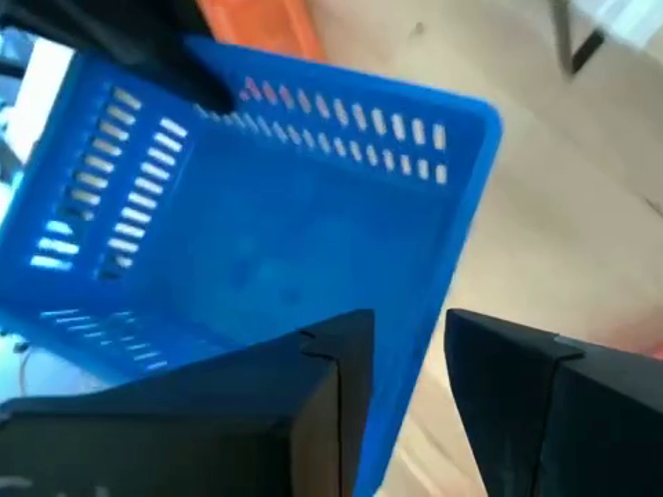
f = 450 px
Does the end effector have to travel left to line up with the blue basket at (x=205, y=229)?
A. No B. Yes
B
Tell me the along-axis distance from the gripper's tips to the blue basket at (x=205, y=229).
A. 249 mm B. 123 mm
B
